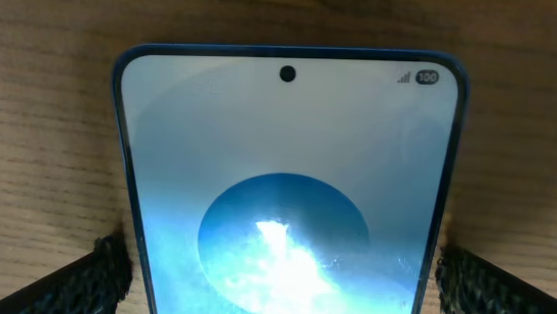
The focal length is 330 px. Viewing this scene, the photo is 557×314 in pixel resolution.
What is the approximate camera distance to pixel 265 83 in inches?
2.88

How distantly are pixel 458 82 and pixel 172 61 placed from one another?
0.212 feet

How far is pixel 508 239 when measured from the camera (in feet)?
0.300

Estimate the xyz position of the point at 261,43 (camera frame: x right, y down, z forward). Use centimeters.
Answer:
(-0.4, -2.5, 7.3)

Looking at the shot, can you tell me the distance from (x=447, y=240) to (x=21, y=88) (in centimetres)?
11.6

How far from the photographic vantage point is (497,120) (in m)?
0.078

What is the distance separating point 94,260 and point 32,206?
0.080 feet

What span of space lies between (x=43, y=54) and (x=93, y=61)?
11 millimetres

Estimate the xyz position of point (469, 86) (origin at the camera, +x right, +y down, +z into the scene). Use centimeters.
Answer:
(4.4, -1.6, 7.5)

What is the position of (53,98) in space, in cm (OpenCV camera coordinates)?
(-5.4, -1.4, 7.9)

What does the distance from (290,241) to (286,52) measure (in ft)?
0.155

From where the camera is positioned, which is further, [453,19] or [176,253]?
[176,253]

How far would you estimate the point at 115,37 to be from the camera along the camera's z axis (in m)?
0.074

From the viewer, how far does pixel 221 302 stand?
95 millimetres

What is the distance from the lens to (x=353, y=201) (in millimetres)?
83

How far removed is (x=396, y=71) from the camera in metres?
0.072

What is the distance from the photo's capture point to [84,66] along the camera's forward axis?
76 millimetres

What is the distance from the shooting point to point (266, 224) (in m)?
0.085

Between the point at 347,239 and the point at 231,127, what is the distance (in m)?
0.042
